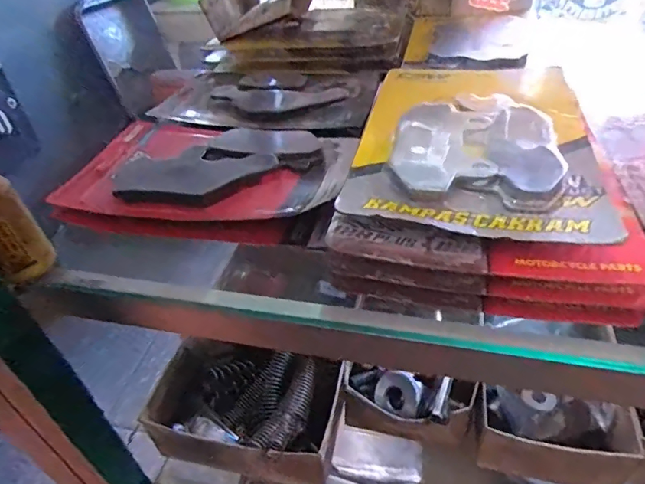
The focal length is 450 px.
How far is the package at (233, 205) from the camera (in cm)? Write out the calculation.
Edge pixels: (77, 172), (337, 193)
Physical size ≈ 14.0 cm
Size in pixels = √((337 − 77)² + (193 − 172)²) = 261 px
Depth = focal length × physical size ÷ size in pixels = 450 × 14.0 ÷ 261 = 24.1 cm
